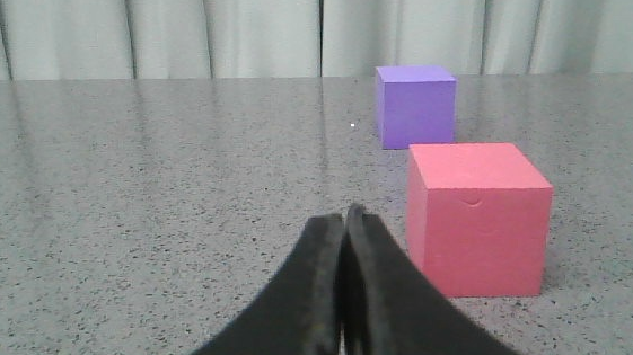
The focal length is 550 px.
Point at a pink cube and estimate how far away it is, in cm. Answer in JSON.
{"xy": [478, 198], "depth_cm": 26.0}
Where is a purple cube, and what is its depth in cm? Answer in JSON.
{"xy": [415, 95], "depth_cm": 45.7}
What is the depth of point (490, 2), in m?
0.72
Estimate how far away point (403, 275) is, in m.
0.09
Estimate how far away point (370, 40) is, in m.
0.73
